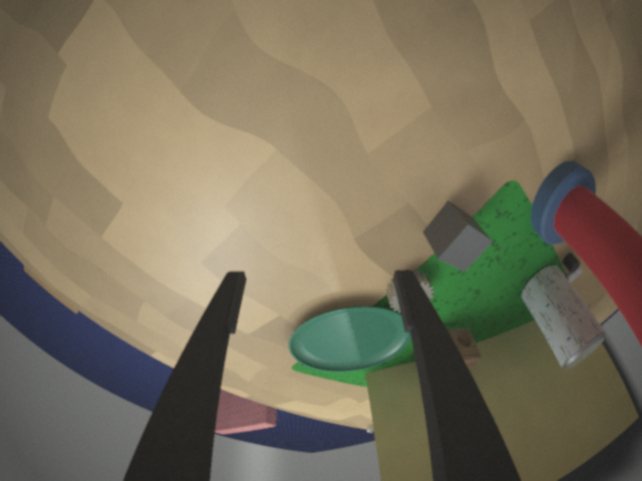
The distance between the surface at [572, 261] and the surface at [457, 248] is 23.0 centimetres.
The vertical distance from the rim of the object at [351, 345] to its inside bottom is 0.8 centimetres.
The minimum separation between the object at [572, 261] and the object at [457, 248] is 19.8 centimetres.
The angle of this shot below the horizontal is 53°.
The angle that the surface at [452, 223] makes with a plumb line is 0°.
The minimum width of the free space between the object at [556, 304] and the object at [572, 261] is 1.1 centimetres.
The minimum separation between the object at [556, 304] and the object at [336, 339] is 16.0 centimetres.
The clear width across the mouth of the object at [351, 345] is 14.0 centimetres.
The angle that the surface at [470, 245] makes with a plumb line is 90°.
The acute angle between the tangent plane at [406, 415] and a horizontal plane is 90°.
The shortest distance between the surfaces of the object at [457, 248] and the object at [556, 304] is 15.4 centimetres.
